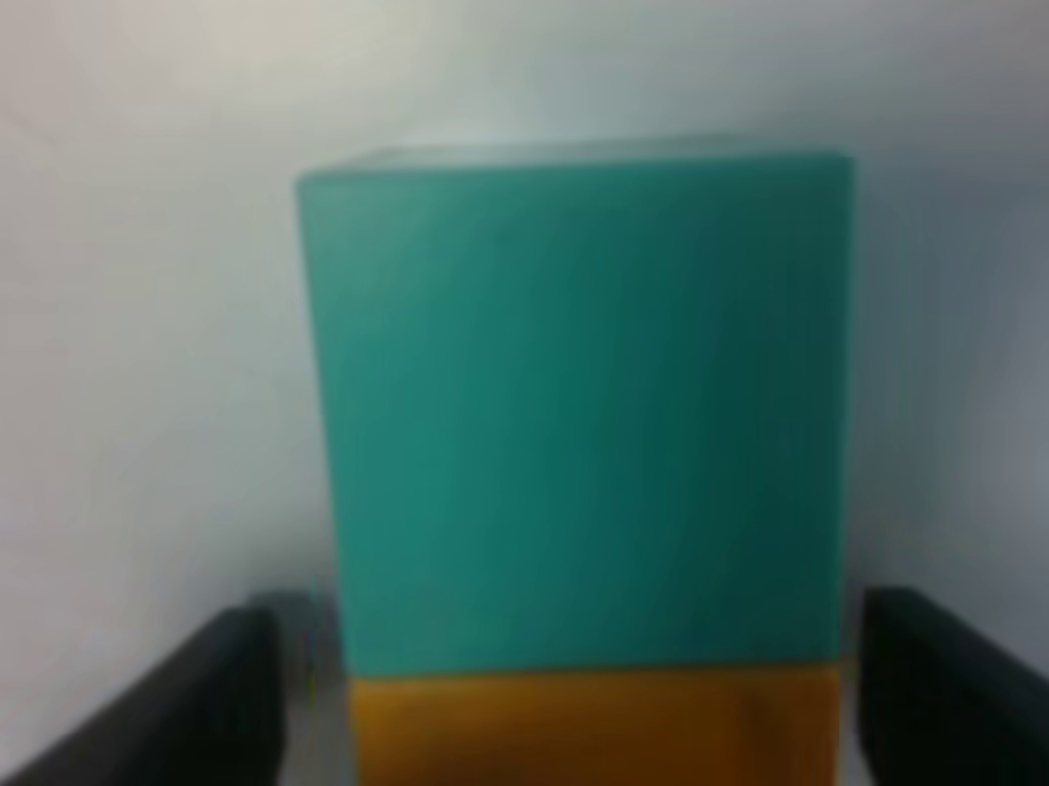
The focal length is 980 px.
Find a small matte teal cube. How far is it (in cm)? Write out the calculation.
Pixel: (581, 344)
Opposite edges: (326, 415), (843, 398)
Apparent size = sqrt((843 - 326)**2 + (415 - 398)**2) = 517 px
Physical size ~ 4.4 cm
Distance = focal length * physical size / apparent size = 980 * 4.4 / 517 = 8.3 cm
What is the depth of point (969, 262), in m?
0.110
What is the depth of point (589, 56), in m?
0.102
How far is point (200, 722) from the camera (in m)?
0.102
